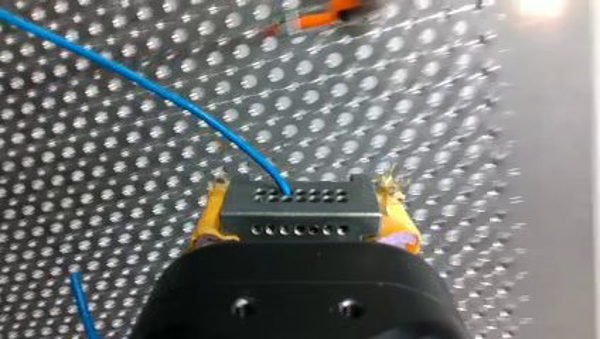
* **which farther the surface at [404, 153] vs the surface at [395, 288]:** The surface at [404, 153]
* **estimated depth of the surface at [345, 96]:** 11.4 inches
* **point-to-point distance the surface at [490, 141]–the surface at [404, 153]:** 2.2 inches
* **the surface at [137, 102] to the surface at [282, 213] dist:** 9.6 inches
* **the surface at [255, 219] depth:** 4.4 inches
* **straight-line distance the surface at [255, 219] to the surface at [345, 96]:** 7.6 inches
